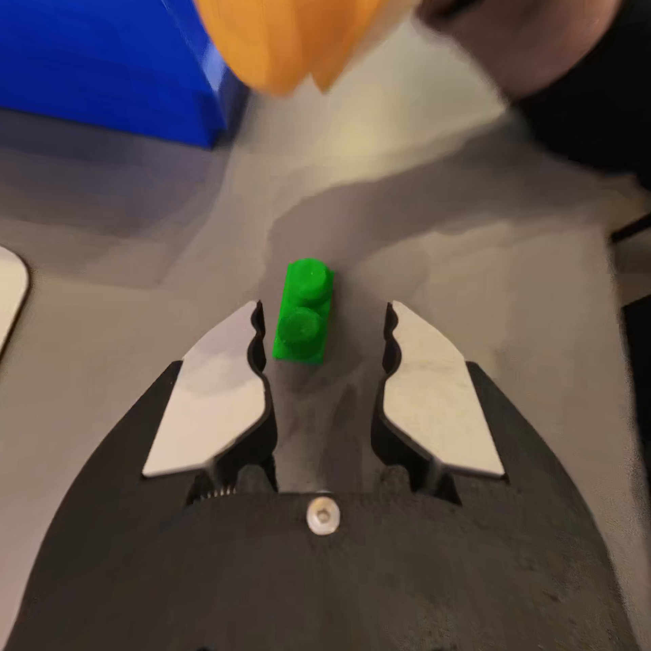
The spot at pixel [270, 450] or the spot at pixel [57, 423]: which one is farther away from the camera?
spot at pixel [57, 423]

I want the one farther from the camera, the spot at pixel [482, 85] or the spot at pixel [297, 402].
spot at pixel [482, 85]

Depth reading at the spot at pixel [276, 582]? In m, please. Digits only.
0.041

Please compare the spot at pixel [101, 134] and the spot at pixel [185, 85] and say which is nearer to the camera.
spot at pixel [185, 85]

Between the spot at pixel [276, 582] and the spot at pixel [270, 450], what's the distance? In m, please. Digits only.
0.036

